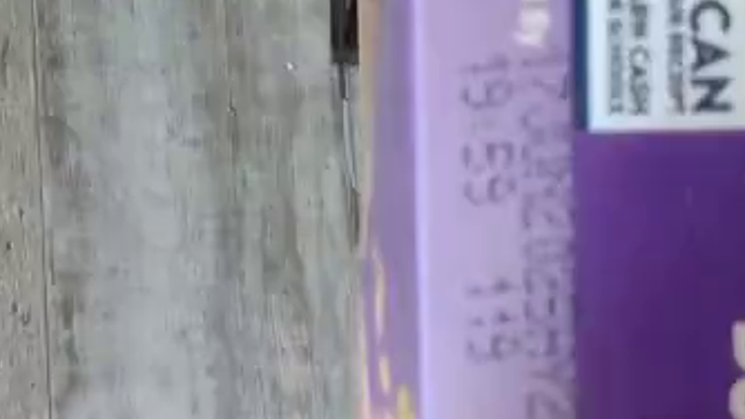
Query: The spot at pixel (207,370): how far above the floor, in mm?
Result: ~0 mm
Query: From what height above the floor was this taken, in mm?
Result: ~381 mm
